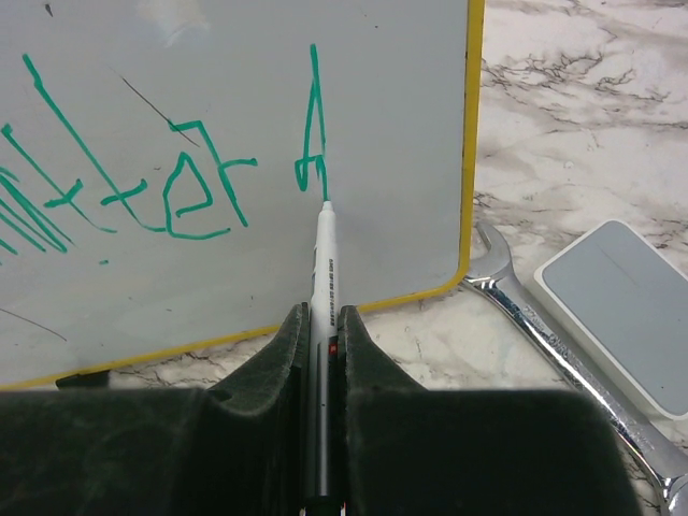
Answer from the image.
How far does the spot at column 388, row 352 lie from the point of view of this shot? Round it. 26 cm.
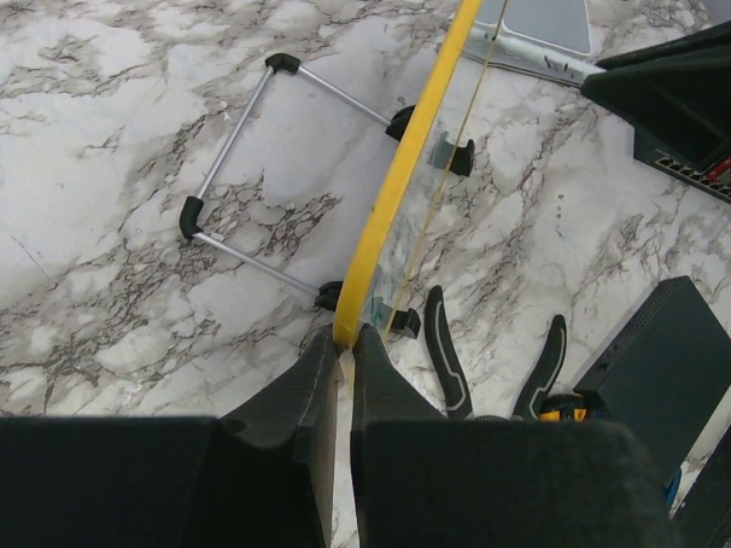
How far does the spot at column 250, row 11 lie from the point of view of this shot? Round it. 35 cm.
